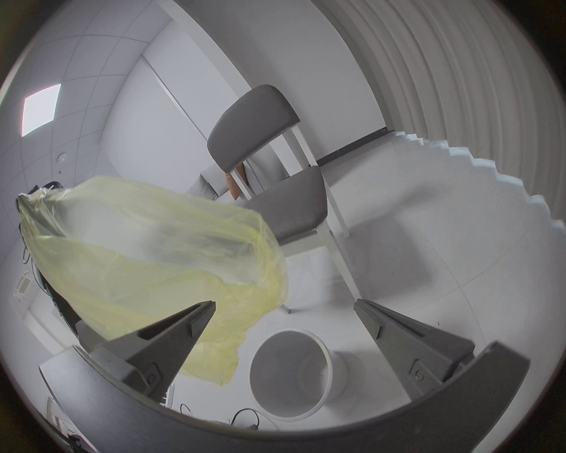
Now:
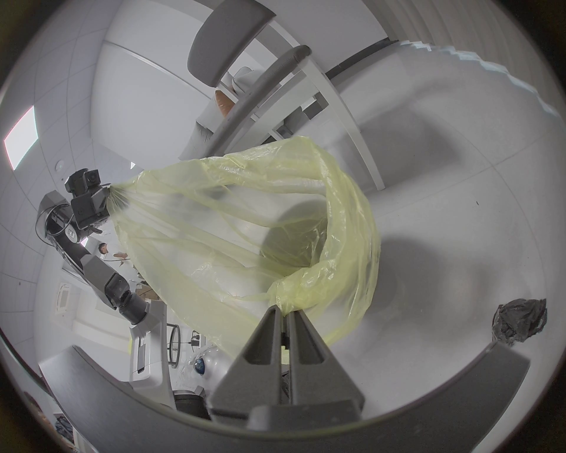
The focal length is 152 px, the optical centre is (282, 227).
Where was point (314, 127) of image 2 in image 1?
hidden
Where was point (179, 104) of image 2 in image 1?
[189, 152]
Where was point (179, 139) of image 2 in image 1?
[180, 183]
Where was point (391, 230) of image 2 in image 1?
[362, 341]
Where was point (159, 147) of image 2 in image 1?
[158, 184]
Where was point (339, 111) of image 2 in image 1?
[336, 259]
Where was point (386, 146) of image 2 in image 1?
[369, 258]
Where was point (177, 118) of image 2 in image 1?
[183, 163]
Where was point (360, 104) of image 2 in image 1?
[352, 202]
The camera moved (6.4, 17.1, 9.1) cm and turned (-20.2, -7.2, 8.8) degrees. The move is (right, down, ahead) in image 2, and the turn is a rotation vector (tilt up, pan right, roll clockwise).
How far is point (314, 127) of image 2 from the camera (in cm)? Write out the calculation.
Match in image 1: hidden, so can't triangulate
Estimated depth: about 93.6 cm
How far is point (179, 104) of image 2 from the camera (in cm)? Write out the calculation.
Match in image 1: (189, 152)
Lens distortion: too large to triangulate
Estimated depth: about 136.8 cm
